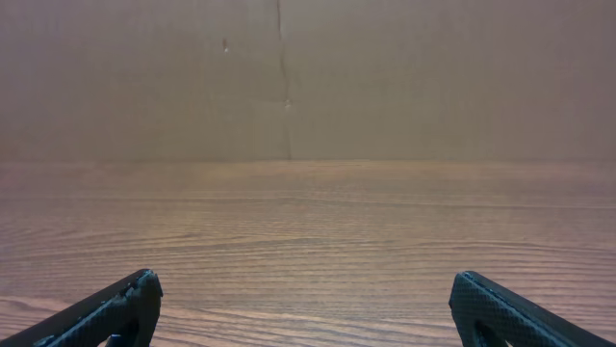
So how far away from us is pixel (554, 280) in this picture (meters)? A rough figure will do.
Around 0.33m
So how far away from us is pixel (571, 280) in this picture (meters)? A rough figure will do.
Around 0.33m
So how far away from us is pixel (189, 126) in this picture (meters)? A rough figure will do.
Around 0.64m
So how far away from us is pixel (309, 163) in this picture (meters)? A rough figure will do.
Around 0.63m
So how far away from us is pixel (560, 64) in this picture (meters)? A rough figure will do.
Around 0.52m
